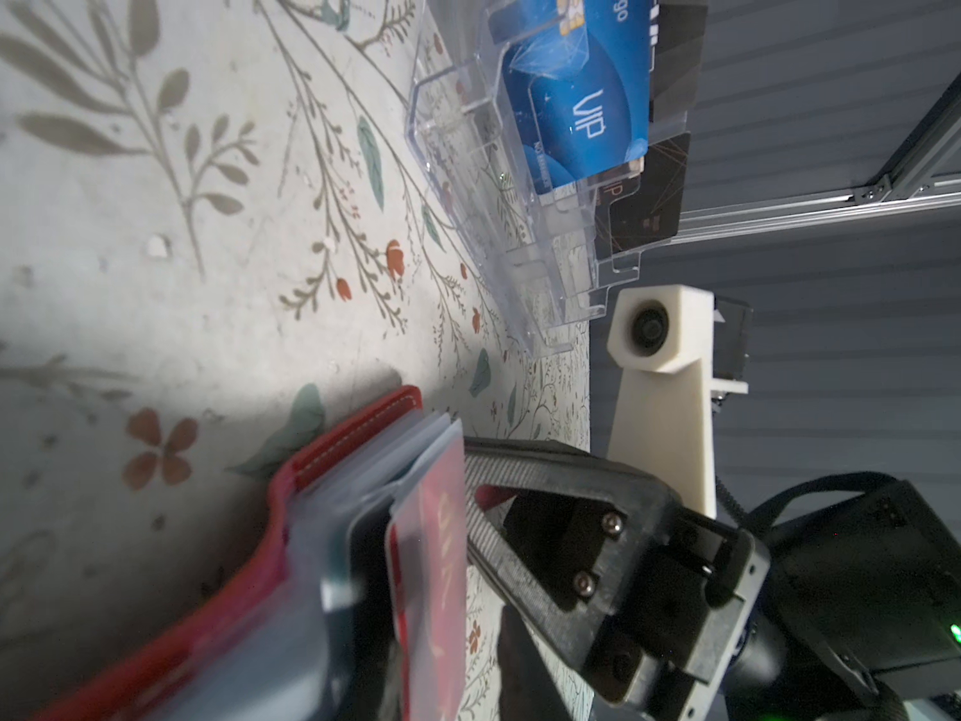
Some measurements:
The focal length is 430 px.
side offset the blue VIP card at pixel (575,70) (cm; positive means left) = -5
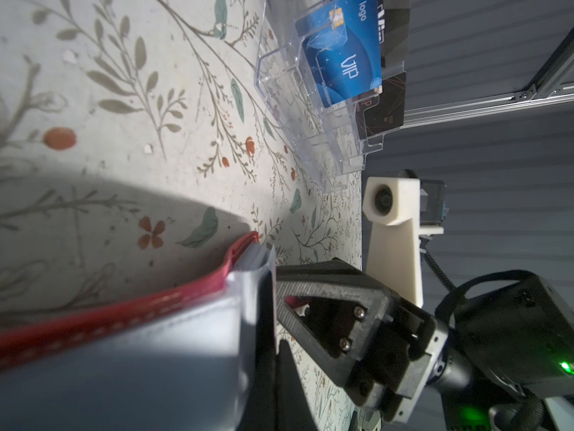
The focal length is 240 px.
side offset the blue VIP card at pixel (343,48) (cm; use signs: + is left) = -5
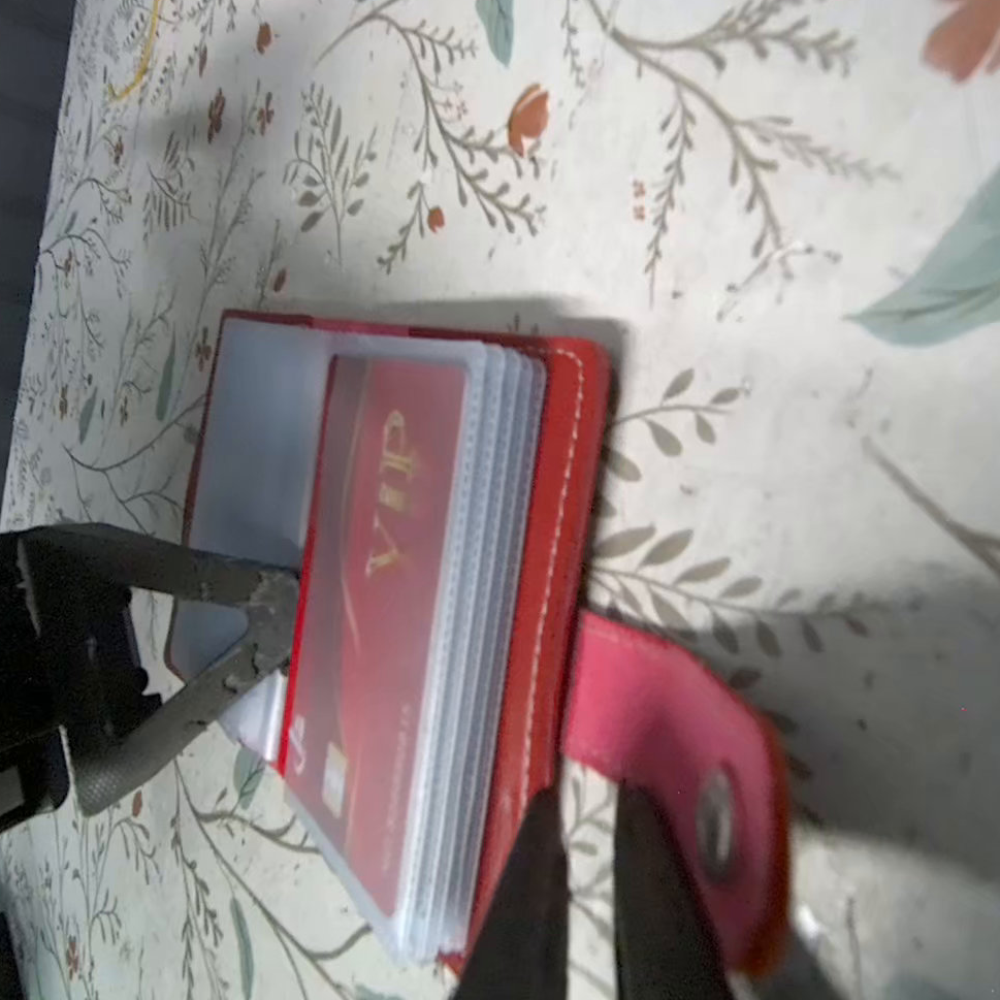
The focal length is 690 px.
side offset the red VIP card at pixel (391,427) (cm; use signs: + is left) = 4
